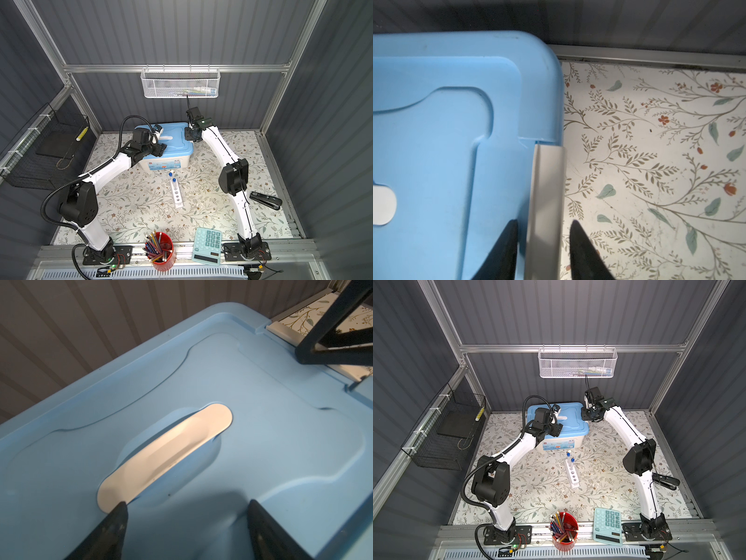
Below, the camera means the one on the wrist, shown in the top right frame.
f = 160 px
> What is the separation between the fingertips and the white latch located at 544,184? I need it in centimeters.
2.6 cm
